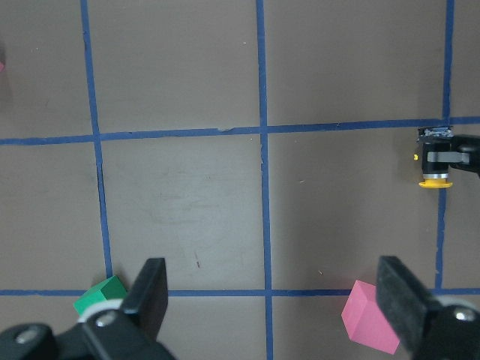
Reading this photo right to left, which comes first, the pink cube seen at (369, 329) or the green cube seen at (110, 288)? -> The pink cube.
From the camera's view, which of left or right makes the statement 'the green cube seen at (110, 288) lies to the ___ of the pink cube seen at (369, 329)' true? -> Left.
